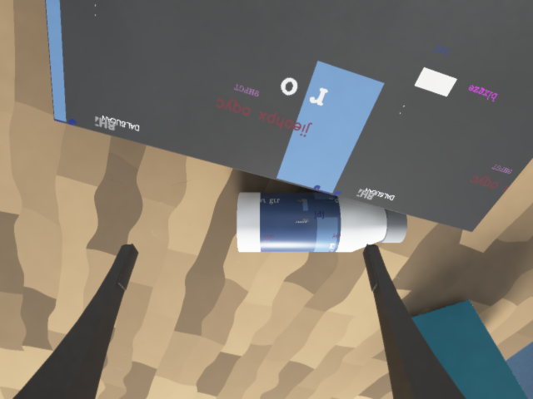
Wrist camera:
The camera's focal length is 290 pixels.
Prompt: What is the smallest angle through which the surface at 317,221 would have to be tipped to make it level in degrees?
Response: 36 degrees

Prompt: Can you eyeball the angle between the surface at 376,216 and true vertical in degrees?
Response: 38 degrees

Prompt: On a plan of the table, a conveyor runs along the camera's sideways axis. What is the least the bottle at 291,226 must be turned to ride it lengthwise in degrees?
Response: 0 degrees

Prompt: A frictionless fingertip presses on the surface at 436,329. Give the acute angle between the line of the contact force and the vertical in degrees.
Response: 60 degrees

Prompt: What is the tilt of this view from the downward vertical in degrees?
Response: 31 degrees

